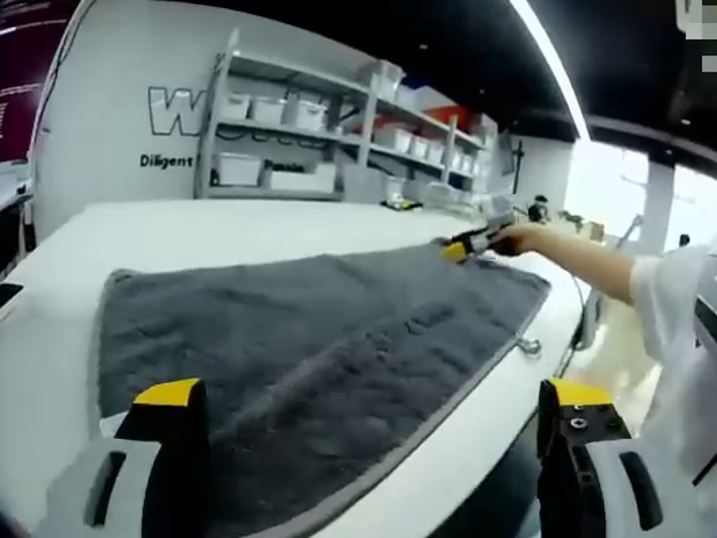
Looking from the camera, how much further away is the point at 313,189 than the point at 247,412, in feet?
about 8.7 ft
How much extra distance from the camera does the point at 200,97 have compared with the point at 364,429, in feet?
about 6.3 ft
hey which is further back, the point at 562,199 or the point at 181,135
the point at 562,199
I need to know if the point at 340,170 is closer than 5.5 ft to the camera. (yes/no)
no
